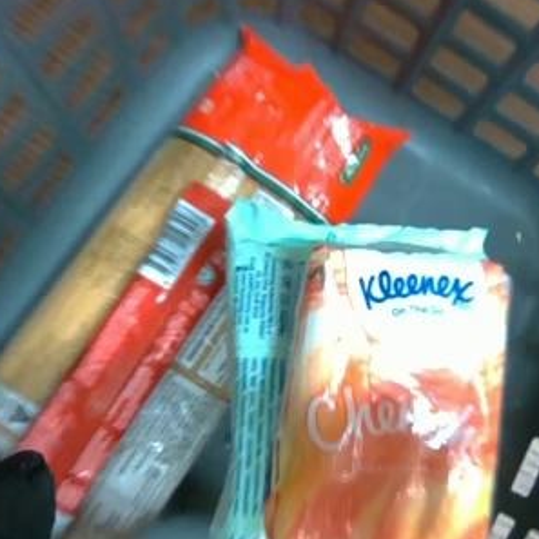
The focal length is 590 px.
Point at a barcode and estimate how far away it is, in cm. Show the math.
Position in the image: (189, 225)
Opposite edges: (152, 280), (198, 208)
Size in the image = sqrt((198 - 152)^2 + (280 - 208)^2) = 85 px
Real size ≈ 3.2 cm
Depth = focal length * real size / size in the image = 590 * 3.2 / 85 = 22.2 cm
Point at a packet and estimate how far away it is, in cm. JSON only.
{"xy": [273, 244], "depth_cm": 16.6}
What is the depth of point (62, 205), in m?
0.243
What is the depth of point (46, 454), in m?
0.203
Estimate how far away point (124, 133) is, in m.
0.253
